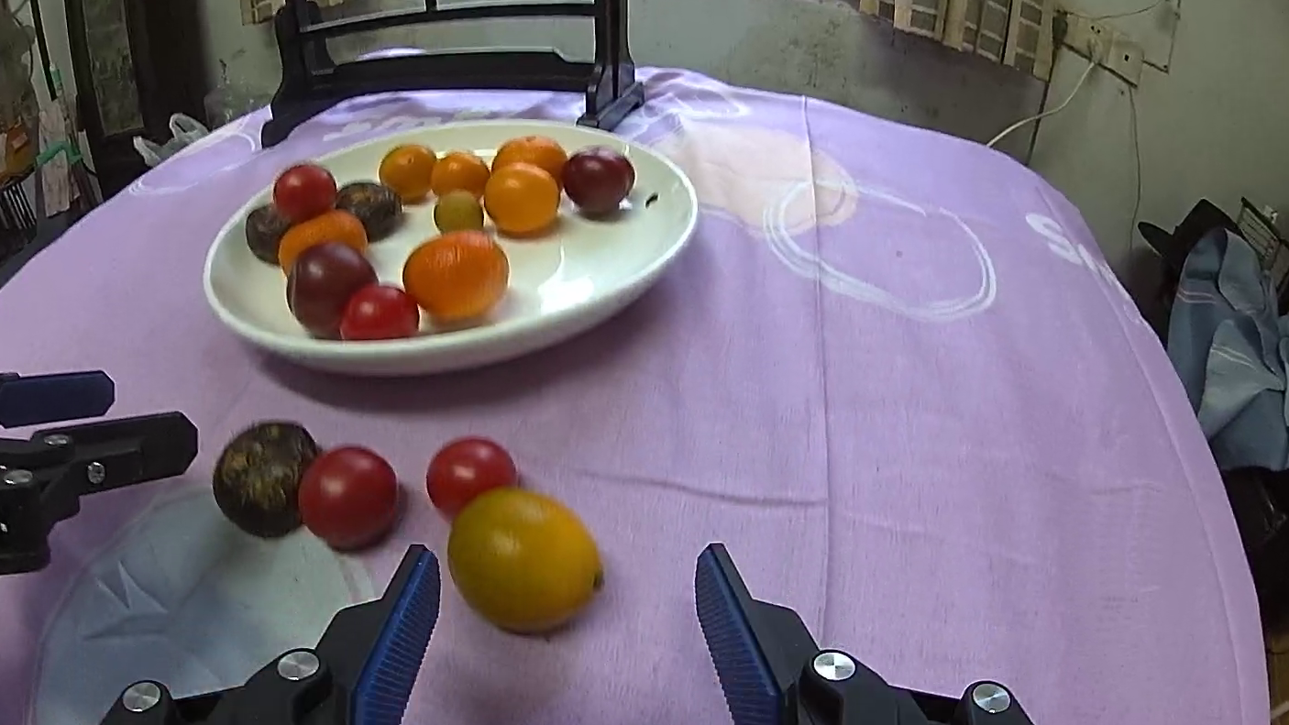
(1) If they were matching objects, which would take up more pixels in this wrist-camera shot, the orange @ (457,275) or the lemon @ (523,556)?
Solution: the lemon
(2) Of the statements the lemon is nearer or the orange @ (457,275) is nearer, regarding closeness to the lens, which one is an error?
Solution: the orange is nearer
